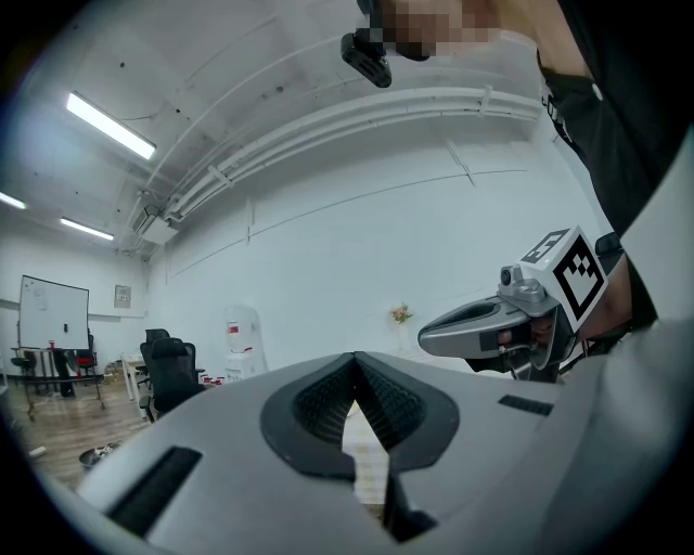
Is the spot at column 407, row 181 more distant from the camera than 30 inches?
yes
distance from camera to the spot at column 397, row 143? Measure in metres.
1.493 metres, roughly.
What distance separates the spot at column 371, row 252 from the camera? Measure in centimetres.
That's 136.3 centimetres.
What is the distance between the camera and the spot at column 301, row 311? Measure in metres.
Around 1.434 metres.
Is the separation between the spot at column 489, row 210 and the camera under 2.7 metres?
yes
